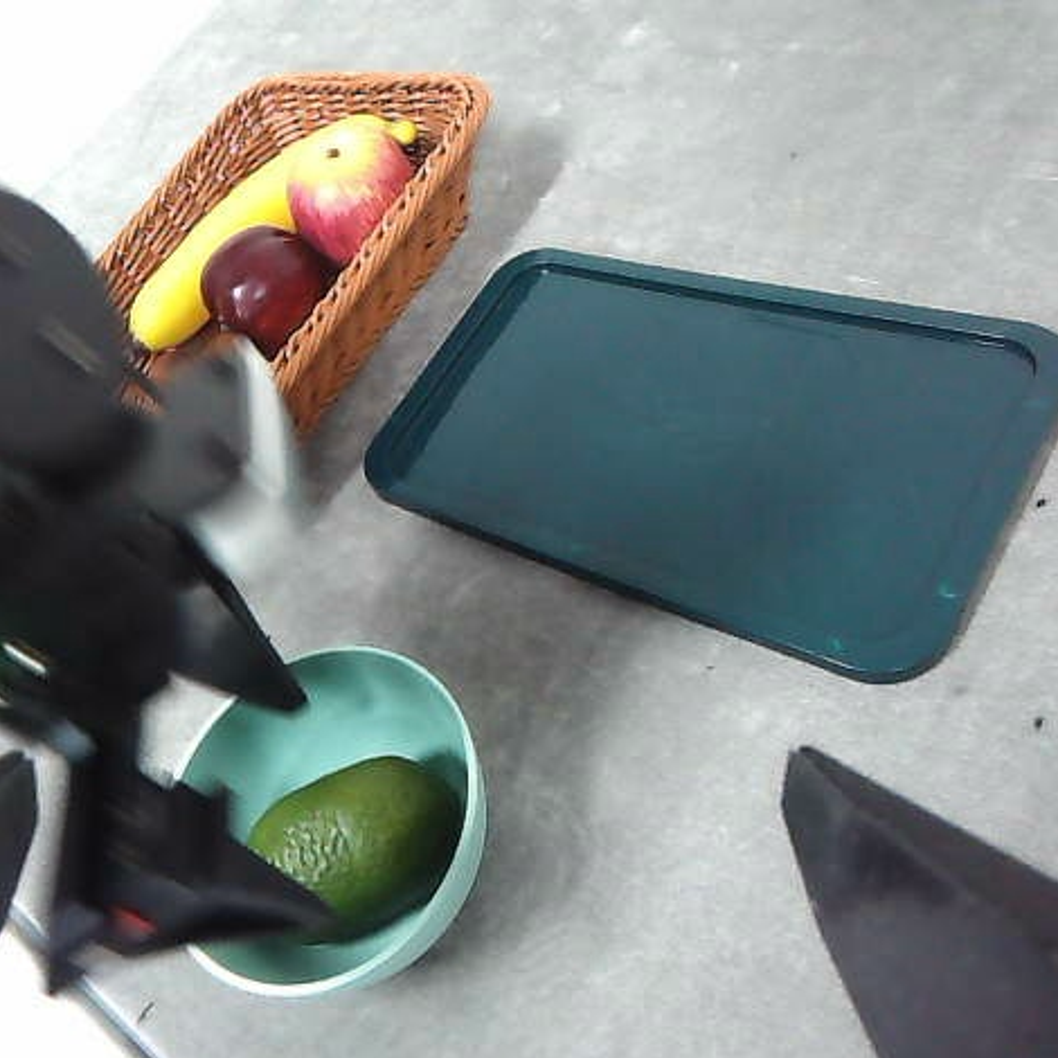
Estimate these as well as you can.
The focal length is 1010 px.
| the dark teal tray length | 270 mm |
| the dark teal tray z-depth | 420 mm |
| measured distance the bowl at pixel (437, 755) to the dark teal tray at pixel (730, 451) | 174 mm |
